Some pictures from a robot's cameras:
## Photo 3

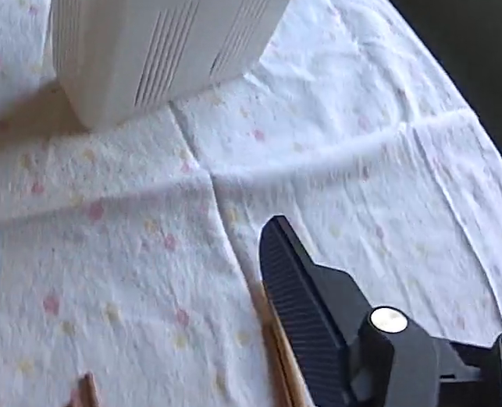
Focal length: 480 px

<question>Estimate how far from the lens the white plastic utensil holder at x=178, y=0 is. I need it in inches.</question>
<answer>7.9 inches.</answer>
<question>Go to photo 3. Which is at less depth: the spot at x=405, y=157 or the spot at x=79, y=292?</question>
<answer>The spot at x=79, y=292.</answer>
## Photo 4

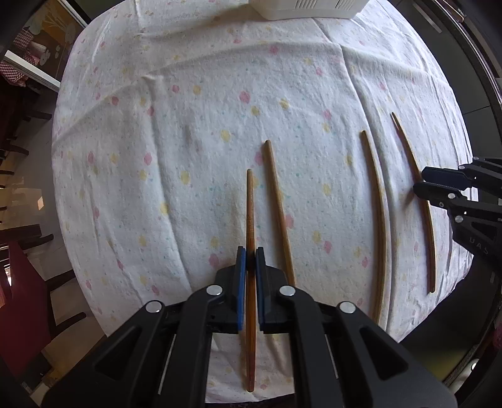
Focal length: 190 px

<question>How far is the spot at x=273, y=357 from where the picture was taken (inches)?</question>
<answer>5.6 inches.</answer>
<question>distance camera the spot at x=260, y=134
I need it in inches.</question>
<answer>5.3 inches.</answer>
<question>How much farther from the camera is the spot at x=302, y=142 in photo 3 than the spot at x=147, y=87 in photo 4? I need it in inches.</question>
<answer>7.8 inches.</answer>
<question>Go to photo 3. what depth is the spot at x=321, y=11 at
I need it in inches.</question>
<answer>15.8 inches.</answer>
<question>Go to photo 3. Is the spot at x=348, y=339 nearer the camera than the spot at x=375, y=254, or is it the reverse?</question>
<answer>The spot at x=348, y=339.</answer>
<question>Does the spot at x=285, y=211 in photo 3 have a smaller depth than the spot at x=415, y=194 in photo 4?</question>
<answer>No.</answer>
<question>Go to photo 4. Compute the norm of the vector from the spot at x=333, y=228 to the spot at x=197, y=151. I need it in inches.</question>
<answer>4.6 inches.</answer>
